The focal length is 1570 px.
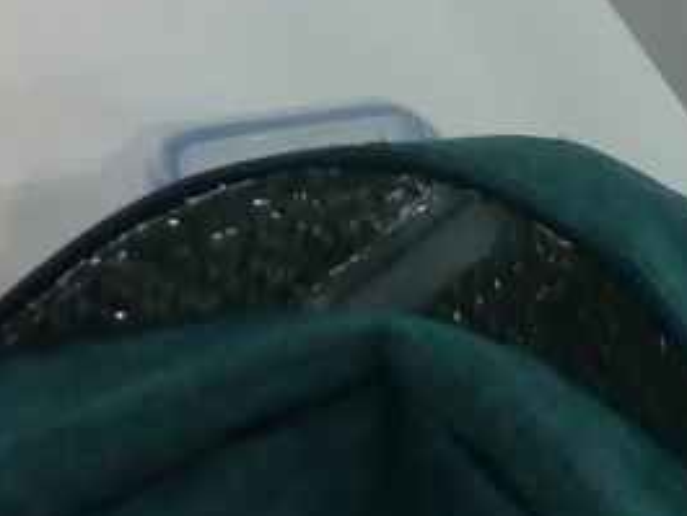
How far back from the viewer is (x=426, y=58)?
62.6cm

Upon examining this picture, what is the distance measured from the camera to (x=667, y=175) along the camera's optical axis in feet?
2.46

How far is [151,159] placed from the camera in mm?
456

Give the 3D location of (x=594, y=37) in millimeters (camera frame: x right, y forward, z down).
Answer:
(124, 777, -109)

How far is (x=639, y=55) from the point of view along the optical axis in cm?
81.0

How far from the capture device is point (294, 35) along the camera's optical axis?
0.56 meters

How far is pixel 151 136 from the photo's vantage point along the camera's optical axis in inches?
18.21

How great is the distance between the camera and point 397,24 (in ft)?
2.05

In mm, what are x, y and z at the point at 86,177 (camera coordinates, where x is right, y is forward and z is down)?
(-68, 430, -21)

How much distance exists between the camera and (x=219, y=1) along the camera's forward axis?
53.4 cm

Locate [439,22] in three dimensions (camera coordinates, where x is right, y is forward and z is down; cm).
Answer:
(4.0, 65.5, -9.8)

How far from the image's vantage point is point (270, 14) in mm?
555
